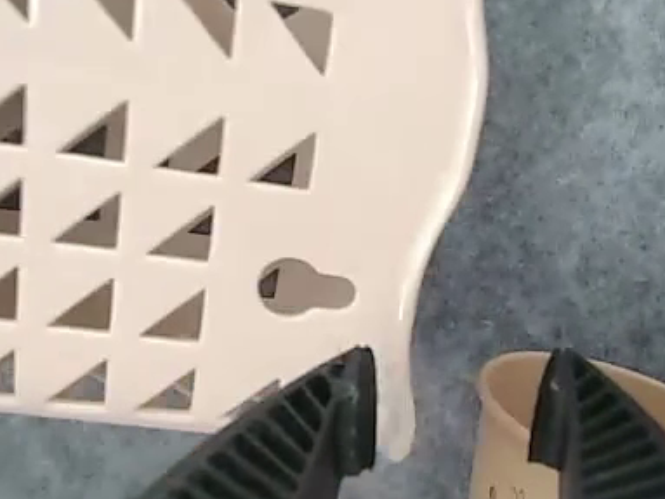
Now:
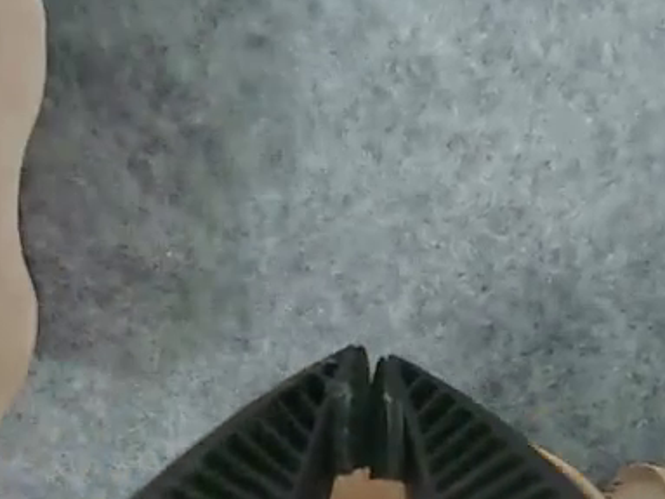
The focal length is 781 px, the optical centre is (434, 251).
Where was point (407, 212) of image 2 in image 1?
[582, 173]
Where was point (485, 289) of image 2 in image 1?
[644, 248]
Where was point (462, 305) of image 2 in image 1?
[623, 261]
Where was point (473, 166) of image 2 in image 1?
[645, 134]
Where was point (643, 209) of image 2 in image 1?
out of view
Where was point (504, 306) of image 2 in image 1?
[659, 267]
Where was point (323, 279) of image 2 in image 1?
[504, 228]
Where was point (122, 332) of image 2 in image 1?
hidden
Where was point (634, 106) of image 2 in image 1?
out of view
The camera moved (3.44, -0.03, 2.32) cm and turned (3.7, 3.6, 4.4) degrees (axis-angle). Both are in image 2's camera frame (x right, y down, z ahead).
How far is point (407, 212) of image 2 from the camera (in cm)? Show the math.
In image 1: (582, 173)
Lens distortion: small
Without the rotation = (582, 173) rotated by (-3.7, -3.6, -4.4) degrees = (527, 215)
Parallax in x = 527 − 407 = 120 px
Pixels from centre = 527 − 434 = 93 px
Depth = (focal length × move right − pixels from centre × move ahead) ÷ parallax = (781 × 3.44 − 93 × 2.32) ÷ 120 = (2686.64 − 215.76) ÷ 120 = 2470.88 ÷ 120 = 20.6 cm
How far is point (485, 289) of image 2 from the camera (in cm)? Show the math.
In image 1: (644, 248)
Lens distortion: small
Without the rotation = (644, 248) rotated by (-3.7, -3.6, -4.4) degrees = (594, 284)
Parallax in x = 594 − 485 = 109 px
Pixels from centre = 594 − 434 = 160 px
Depth = (focal length × move right − pixels from centre × move ahead) ÷ parallax = (781 × 3.44 − 160 × 2.32) ÷ 109 = (2686.64 − 371.2) ÷ 109 = 2315.44 ÷ 109 = 21.2 cm
